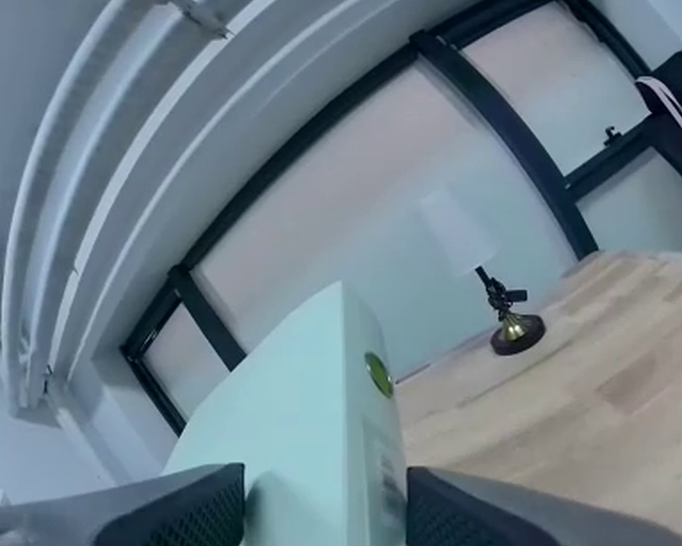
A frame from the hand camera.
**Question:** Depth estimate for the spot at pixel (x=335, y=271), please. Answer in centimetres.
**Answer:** 117.6

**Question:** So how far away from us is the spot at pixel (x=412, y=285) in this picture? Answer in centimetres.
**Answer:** 109.3

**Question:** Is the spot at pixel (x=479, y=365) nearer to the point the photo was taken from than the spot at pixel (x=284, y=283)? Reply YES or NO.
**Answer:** YES

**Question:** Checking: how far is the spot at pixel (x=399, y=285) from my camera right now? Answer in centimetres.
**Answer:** 110.7

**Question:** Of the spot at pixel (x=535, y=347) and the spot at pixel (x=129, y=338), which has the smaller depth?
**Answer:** spot at pixel (x=535, y=347)

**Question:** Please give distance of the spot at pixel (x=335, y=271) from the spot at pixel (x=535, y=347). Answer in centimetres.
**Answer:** 83.9

